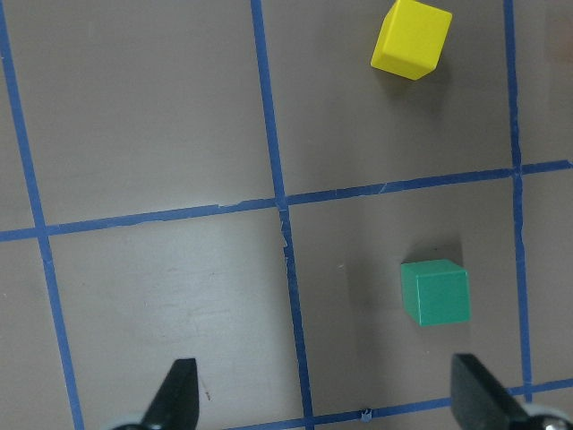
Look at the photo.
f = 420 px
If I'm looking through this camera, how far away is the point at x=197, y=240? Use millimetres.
424mm
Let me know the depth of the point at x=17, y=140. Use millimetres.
406mm
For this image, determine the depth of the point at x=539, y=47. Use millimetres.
415mm
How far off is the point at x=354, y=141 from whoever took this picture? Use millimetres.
419mm
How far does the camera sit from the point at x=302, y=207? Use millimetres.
424mm
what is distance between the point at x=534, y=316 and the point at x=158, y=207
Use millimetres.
414mm
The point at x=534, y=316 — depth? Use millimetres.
447mm
